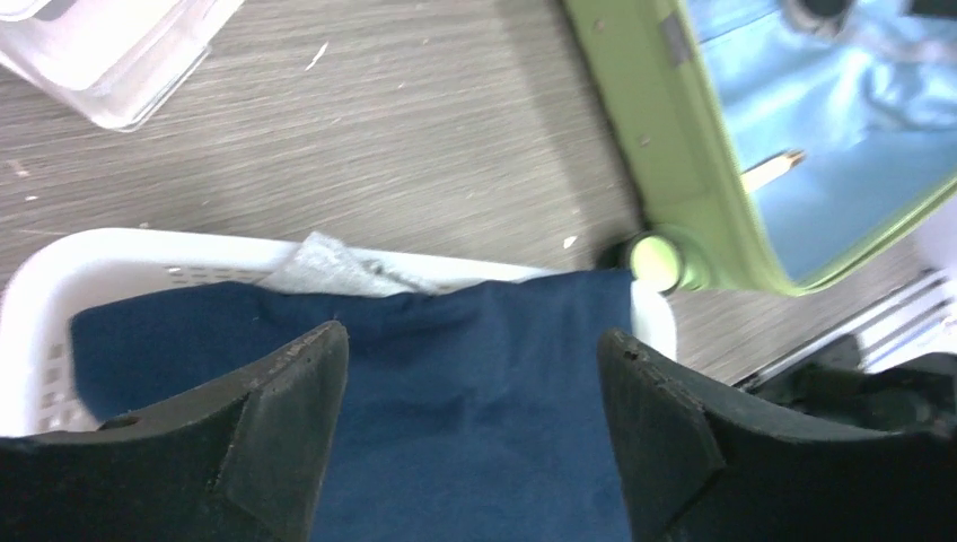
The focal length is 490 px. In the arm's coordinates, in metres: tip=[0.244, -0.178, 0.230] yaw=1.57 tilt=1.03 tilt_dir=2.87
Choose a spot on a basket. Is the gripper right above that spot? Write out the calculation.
Basket: at (104, 265)
Spot straight below the gripper: (393, 328)
Error right in the picture ≈ -0.120 m
Error up in the picture ≈ 0.027 m
Picture right, in the arm's axes = (cos(yaw), sin(yaw)) = (cos(1.57), sin(1.57)) = (0.001, 1.000)
Picture up, in the arm's axes = (-sin(yaw), cos(yaw)) = (-1.000, 0.001)
Move = error right × picture right + error up × picture up = -0.120 × (0.001, 1.000) + 0.027 × (-1.000, 0.001) = (-0.027, -0.120) m
Target = tip + move = (0.244, -0.178) + (-0.027, -0.120) = (0.217, -0.298) m
Distance to move = √((-0.027)² + (-0.120)²) = 0.123 m
Lined up (within 0.02 m)? 0.123 ≥ 0.02, so no
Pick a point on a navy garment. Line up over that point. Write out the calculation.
Navy garment: at (473, 460)
Spot straight below the gripper: (393, 328)
Error right in the picture ≈ 0.039 m
Error up in the picture ≈ -0.064 m
Picture right, in the arm's axes = (cos(yaw), sin(yaw)) = (cos(1.57), sin(1.57)) = (0.001, 1.000)
Picture up, in the arm's axes = (-sin(yaw), cos(yaw)) = (-1.000, 0.001)
Move = error right × picture right + error up × picture up = 0.039 × (0.001, 1.000) + (-0.064) × (-1.000, 0.001) = (0.064, 0.039) m
Target = tip + move = (0.244, -0.178) + (0.064, 0.039) = (0.308, -0.139) m
Distance to move = √(0.064² + 0.039²) = 0.075 m
Lined up to begin with (within 0.02 m)? 0.075 ≥ 0.02, so no
